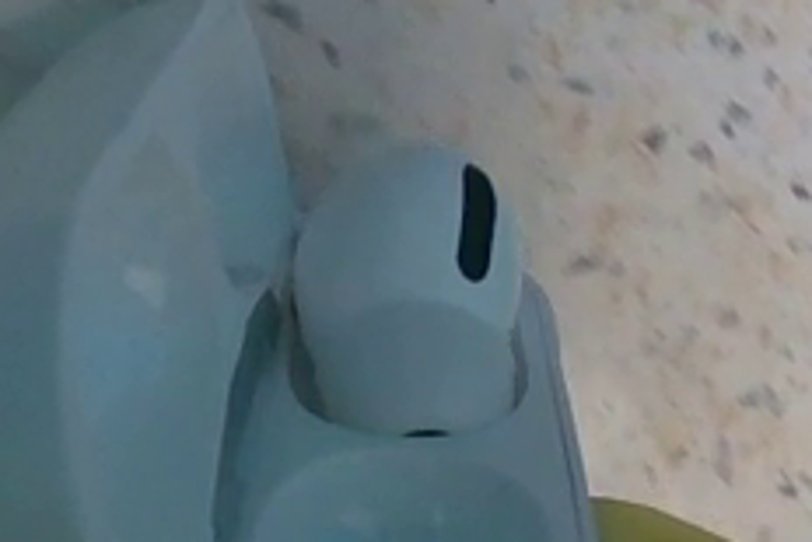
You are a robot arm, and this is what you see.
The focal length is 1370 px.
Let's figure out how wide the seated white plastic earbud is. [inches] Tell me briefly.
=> Around 0.6 inches, I'd say.
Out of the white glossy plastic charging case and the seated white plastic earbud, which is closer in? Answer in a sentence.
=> The nearer one is the white glossy plastic charging case.
